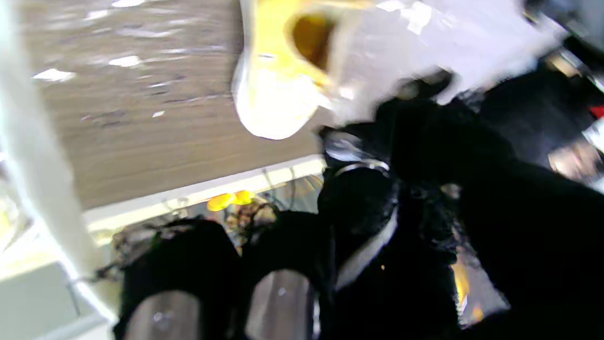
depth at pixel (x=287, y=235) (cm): 6.6
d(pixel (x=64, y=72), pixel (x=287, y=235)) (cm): 19.8
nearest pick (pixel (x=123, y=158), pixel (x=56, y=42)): pixel (x=56, y=42)
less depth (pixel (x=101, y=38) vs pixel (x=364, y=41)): pixel (x=101, y=38)
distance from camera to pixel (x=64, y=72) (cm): 18.6
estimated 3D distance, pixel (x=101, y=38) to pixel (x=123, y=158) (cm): 16.4
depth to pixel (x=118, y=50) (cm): 18.9
